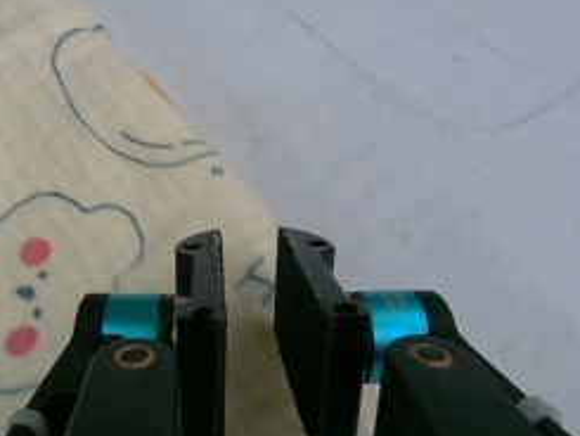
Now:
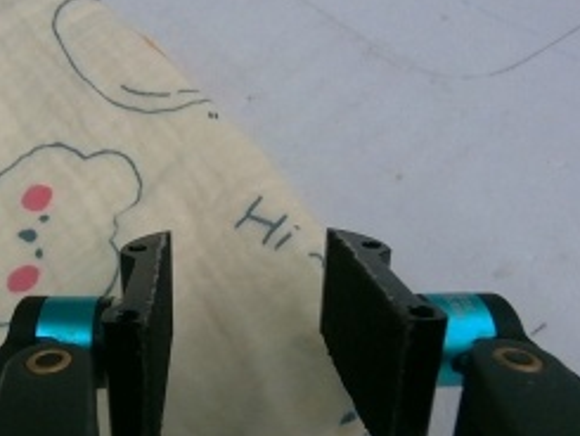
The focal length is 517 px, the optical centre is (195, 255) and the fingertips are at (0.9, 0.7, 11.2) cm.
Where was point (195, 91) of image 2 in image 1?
[199, 142]
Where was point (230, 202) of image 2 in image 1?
[232, 263]
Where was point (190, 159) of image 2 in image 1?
[192, 218]
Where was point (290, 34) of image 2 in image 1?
[297, 72]
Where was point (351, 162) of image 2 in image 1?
[357, 219]
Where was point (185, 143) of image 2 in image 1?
[188, 200]
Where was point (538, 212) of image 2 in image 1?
[546, 282]
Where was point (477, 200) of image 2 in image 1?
[484, 266]
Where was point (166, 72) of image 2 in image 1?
[170, 119]
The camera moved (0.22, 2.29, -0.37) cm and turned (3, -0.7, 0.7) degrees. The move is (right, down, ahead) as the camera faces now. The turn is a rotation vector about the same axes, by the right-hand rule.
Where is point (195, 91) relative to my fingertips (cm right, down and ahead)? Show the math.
Match in image 1: (199, 142)
Lens distortion: small
Without the rotation = (199, 142) rotated by (-3, 0.7, -0.7) degrees = (204, 170)
Shift in y = 170 - 91 = 79 px
Pixels from centre = 170 - 255 = -85 px
Depth = (focal length × move down - pixels from centre × move ahead) / shift = (517 × 2.29 - (-85) × (-0.37)) / 79 = (1183.93 - 31.45) / 79 = 1152.48 / 79 = 14.6 cm
Right of the camera = (x - centre x) × depth / focal length = (195 - 195) × 14.6 / 517 = 0.0 cm
Down from the camera = (y - centre y) × depth / focal length = (91 - 255) × 14.6 / 517 = -4.6 cm
Offset = (right, down, depth) - fingertips = (0.0, -4.6, 14.6) - (0.9, 0.7, 11.2) = (-0.9, -5.3, 3.4) cm
Is that point where the fingertips would close? no
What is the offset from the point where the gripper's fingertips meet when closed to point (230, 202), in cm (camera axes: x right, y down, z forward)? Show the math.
Match in image 1: (232, 263)
Lens distortion: small
Without the rotation = (232, 263) rotated by (-3, 0.7, -0.7) degrees = (239, 290)
Shift in y = 290 - 202 = 88 px
Pixels from centre = 290 - 255 = 35 px
Depth = (focal length × move down - pixels from centre × move ahead) / shift = (517 × 2.29 - 35 × (-0.37)) / 88 = (1183.93 - (-12.95)) / 88 = 1196.88 / 88 = 13.6 cm
Right of the camera = (x - centre x) × depth / focal length = (230 - 195) × 13.6 / 517 = 0.9 cm
Down from the camera = (y - centre y) × depth / focal length = (202 - 255) × 13.6 / 517 = -1.4 cm
Offset = (right, down, depth) - fingertips = (0.9, -1.4, 13.6) - (0.9, 0.7, 11.2) = (0.0, -2.1, 2.4) cm
Is that point where the fingertips would close? no
